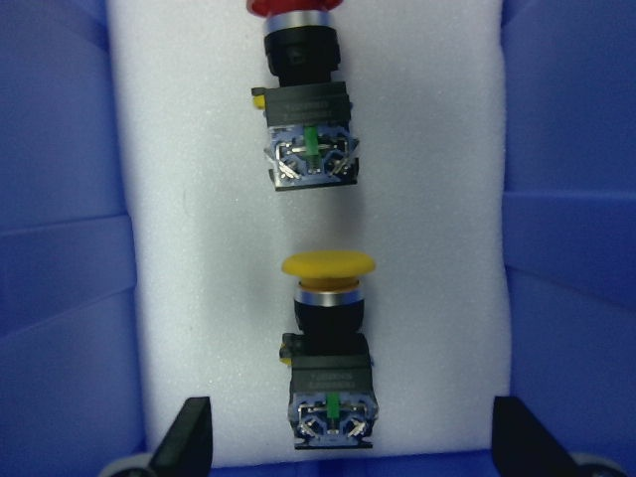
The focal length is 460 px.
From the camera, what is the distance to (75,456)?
6.60 inches

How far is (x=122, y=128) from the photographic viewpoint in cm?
20.6

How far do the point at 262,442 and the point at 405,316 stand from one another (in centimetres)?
9.2

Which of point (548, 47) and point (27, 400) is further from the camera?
point (548, 47)

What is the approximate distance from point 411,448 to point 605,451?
9.1 cm

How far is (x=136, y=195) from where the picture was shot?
21.0 cm

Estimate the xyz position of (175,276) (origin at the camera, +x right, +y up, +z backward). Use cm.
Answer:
(-6.7, -1.7, -21.4)

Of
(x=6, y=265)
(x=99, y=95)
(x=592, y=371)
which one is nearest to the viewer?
(x=6, y=265)

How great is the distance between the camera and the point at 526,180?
0.191 m

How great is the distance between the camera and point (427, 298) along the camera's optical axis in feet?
0.703

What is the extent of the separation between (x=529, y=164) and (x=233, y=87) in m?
0.130

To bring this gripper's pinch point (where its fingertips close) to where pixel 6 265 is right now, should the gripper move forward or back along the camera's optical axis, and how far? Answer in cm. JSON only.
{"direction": "back", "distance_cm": 2.3}

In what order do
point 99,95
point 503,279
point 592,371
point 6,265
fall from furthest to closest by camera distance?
point 503,279 → point 99,95 → point 592,371 → point 6,265

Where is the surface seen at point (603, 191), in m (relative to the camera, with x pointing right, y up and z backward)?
(0.091, 0.016, -0.147)

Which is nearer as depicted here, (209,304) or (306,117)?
(306,117)

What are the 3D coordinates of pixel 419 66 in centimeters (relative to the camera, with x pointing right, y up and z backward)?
(4.3, 7.6, -20.1)

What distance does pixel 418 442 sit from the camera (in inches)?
8.77

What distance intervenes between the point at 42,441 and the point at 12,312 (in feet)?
0.152

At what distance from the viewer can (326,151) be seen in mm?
173

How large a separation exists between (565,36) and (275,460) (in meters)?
0.218

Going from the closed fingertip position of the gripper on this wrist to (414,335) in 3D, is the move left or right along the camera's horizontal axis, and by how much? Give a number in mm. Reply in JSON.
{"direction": "right", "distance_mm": 32}

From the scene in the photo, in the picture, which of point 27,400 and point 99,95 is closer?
point 27,400

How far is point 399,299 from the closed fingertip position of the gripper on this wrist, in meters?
0.066

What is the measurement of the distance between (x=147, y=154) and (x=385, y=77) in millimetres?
111

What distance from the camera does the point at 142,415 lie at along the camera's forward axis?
218 millimetres

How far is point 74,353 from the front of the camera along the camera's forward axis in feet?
0.553

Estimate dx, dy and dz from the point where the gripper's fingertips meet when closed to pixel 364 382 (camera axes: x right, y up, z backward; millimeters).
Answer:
(4, 2, -19)
